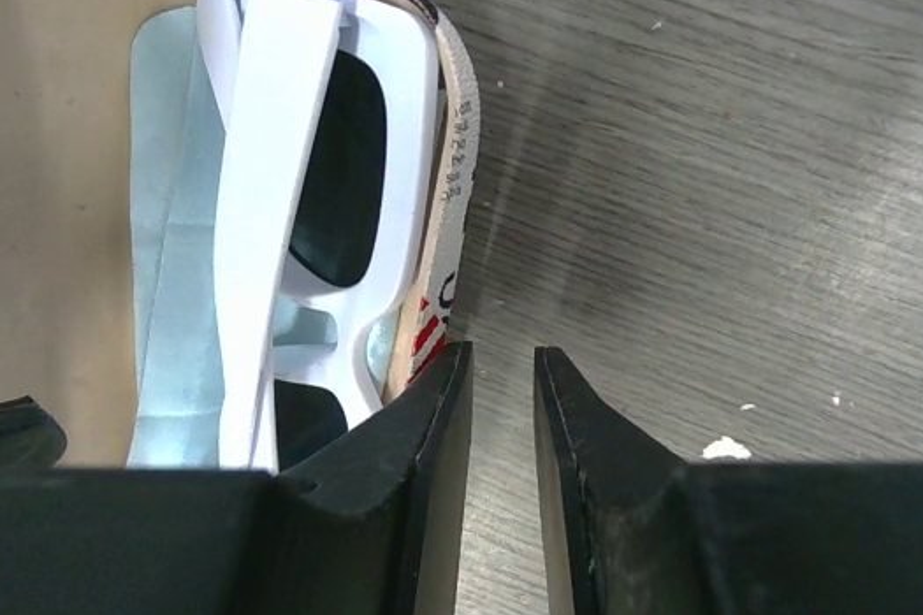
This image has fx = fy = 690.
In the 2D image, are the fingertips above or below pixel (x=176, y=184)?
below

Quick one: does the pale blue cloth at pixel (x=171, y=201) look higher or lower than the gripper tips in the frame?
higher

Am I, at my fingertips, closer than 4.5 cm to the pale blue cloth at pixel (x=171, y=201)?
no

